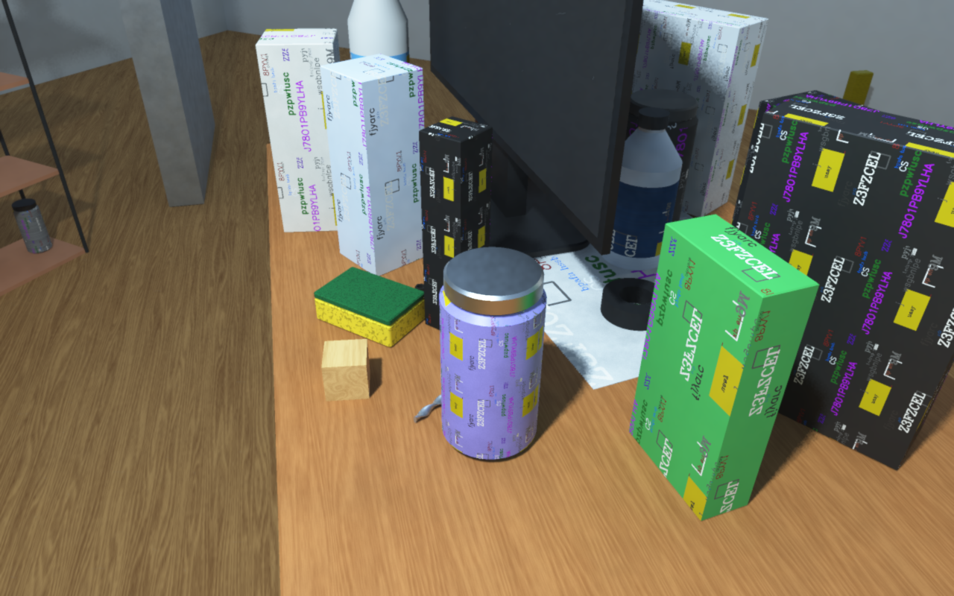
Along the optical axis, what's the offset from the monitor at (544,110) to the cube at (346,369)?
-8.5 cm
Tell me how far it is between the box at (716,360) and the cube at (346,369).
28.0 cm
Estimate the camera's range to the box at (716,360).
42.8 cm
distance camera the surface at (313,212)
80.3 cm
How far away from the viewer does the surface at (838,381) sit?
52.1 cm
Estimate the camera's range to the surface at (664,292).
46.6 cm
